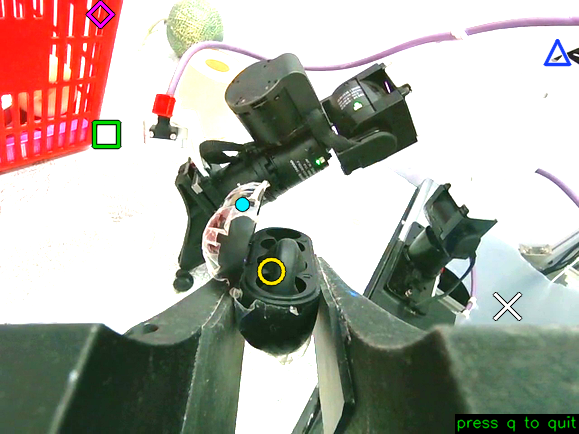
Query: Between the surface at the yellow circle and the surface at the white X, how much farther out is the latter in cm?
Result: 49.6
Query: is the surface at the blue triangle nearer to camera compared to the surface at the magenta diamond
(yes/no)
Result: yes
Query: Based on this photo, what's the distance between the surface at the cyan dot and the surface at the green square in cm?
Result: 48.2
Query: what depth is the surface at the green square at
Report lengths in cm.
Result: 52.1
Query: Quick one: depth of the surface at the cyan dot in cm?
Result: 12.4
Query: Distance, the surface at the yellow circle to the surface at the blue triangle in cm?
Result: 34.8
